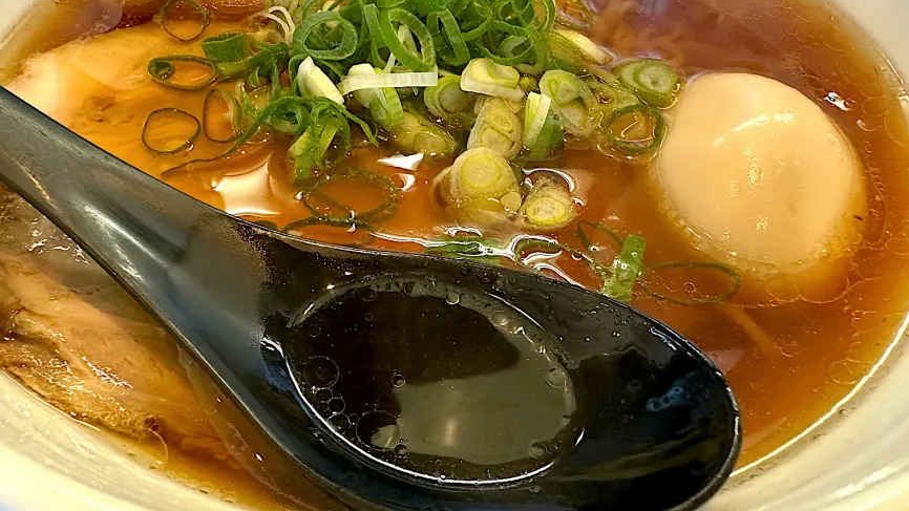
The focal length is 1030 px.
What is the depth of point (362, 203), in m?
0.210
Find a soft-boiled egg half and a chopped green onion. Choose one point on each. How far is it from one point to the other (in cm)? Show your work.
Soft-boiled egg half: pixel (763, 182), depth ≈ 20.5 cm
Chopped green onion: pixel (691, 282), depth ≈ 20.0 cm
Difference across the image ≈ 2.5 cm
Depth difference = 20.5 - 20.0 = 0.5 cm
Distance = √(difference across the image² + depth difference²) = √(2.5² + 0.5²) = 2.5 cm
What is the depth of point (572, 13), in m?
0.254
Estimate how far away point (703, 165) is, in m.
0.209
